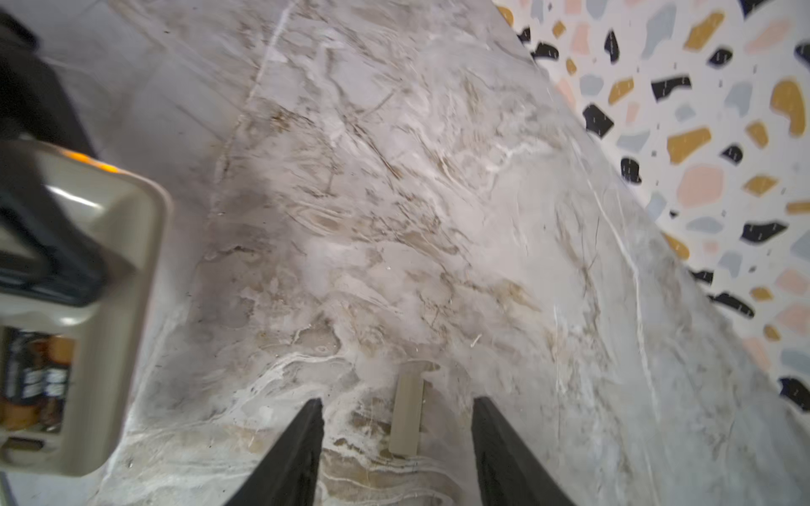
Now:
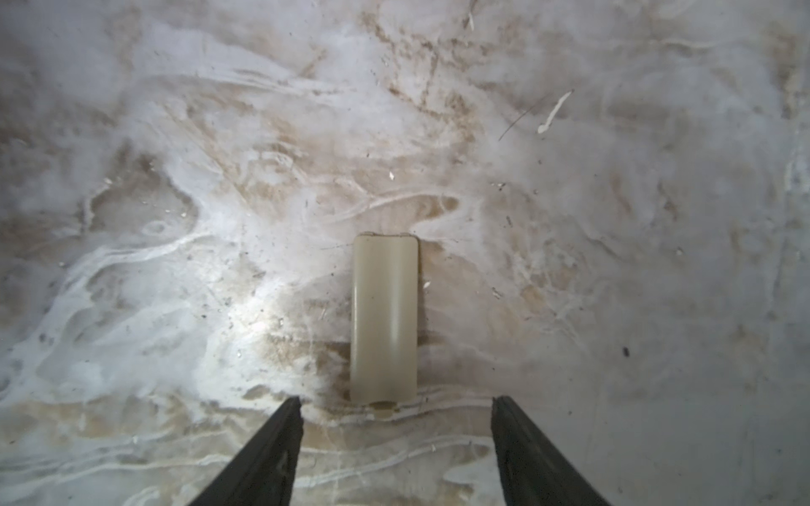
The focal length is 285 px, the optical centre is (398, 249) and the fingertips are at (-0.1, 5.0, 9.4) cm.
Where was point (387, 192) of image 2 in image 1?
[414, 356]
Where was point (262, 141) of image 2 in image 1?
[372, 324]
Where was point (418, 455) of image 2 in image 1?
[408, 498]
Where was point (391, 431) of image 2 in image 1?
[398, 479]
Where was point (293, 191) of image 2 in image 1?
[379, 347]
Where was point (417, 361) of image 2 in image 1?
[417, 439]
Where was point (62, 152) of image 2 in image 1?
[296, 309]
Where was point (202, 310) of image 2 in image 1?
[329, 392]
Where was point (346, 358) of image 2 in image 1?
[385, 431]
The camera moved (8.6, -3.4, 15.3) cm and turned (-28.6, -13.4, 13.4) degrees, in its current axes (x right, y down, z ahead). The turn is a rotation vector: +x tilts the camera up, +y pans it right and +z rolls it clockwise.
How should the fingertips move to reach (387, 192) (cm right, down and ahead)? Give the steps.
Match in image 1: (414, 356)
Lens distortion: small
Corrected for the turn = (414, 356) rotated by (28.6, 13.4, -13.4) degrees = (489, 196)
Shift in x = 489 − 387 = 102 px
Pixels from centre = 489 − 398 = 91 px
Depth = (focal length × move right − pixels from centre × move ahead) / shift = (285 × 8.6 − 91 × 15.3) / 102 = (2451 − 1392.3) / 102 = 1058.7 / 102 = 10.4 cm
Right of the camera = (x − centre x) × depth / focal length = (387 − 398) × 10.4 / 285 = -0.4 cm
Down from the camera = (y − centre y) × depth / focal length = (192 − 249) × 10.4 / 285 = -2.1 cm
From the fingertips = (right, down, depth) − fingertips = (-0.4, -2.1, 10.4) − (-0.1, 5.0, 9.4) = (-0.3, -7.1, 1.0) cm
Between the fingers? no
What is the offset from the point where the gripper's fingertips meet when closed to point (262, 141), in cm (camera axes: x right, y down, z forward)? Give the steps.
Match in image 1: (372, 324)
Lens distortion: small
Corrected for the turn = (372, 324) rotated by (28.6, 13.4, -13.4) degrees = (441, 175)
Shift in x = 441 − 262 = 179 px
Pixels from centre = 441 − 398 = 43 px
Depth = (focal length × move right − pixels from centre × move ahead) / shift = (285 × 8.6 − 43 × 15.3) / 179 = (2451 − 657.9) / 179 = 1793.1 / 179 = 10.0 cm
Right of the camera ≈ -4.8 cm
Down from the camera ≈ -3.5 cm
From the fingertips = (right, down, depth) − fingertips = (-4.8, -3.5, 10.0) − (-0.1, 5.0, 9.4) = (-4.7, -8.5, 0.6) cm
Between the fingers? no
